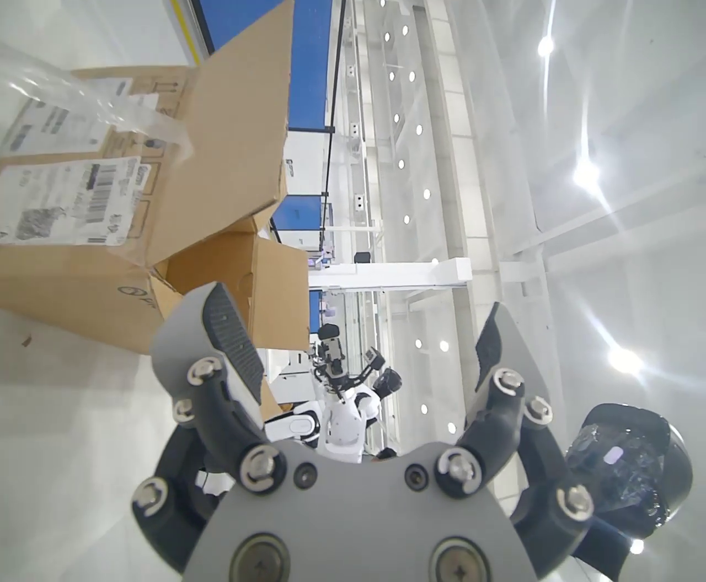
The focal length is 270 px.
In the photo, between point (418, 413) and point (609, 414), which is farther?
point (418, 413)

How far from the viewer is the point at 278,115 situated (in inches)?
6.21

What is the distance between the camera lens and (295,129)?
111.80 inches

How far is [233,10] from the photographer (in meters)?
1.723

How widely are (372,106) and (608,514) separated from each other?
809.7 centimetres

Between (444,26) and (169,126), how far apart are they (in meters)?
7.277

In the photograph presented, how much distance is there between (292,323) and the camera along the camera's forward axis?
0.530m

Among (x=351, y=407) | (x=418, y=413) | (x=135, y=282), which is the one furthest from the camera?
(x=418, y=413)

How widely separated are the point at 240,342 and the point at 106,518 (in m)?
0.424

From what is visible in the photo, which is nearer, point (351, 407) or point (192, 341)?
point (192, 341)

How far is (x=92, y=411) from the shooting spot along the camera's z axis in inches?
11.64

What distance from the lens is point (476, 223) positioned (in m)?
4.896

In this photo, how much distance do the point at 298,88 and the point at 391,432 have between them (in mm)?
6791

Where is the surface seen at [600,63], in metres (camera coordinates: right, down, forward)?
(2.951, -2.799, 2.832)

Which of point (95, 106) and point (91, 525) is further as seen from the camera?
point (91, 525)

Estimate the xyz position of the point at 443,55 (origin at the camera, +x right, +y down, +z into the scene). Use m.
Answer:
(1.606, -4.623, 4.929)

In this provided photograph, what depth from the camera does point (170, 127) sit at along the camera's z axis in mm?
212

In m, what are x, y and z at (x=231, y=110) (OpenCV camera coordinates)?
(-0.093, -0.129, 0.183)

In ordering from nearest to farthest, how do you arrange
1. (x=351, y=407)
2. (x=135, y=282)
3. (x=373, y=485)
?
1. (x=373, y=485)
2. (x=135, y=282)
3. (x=351, y=407)

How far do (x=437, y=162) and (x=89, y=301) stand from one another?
6.234 metres

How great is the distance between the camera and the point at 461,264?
4883 millimetres

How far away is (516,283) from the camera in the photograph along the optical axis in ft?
15.318

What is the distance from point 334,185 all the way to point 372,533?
6.892 m
